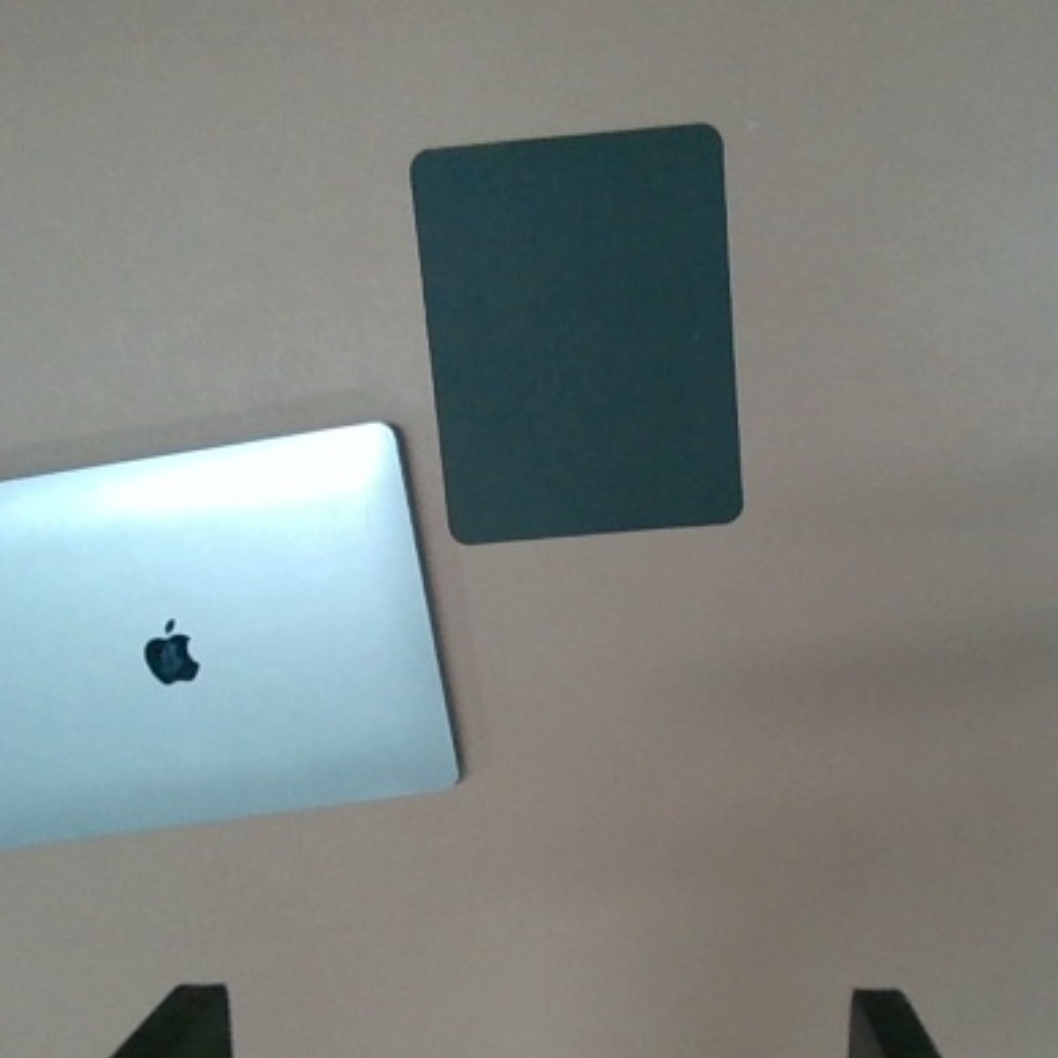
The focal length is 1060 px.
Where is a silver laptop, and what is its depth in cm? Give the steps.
Position in the image: (177, 636)
Edges: (134, 463), (191, 822)
Size in pixels = sqrt((191 - 134)^2 + (822 - 463)^2) = 363 px
Actual size: about 21.1 cm
Depth = focal length * actual size / size in pixels = 1060 * 21.1 / 363 = 61.6 cm
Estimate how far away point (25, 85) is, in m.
0.543
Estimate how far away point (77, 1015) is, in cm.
65.9
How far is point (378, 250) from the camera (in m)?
0.559
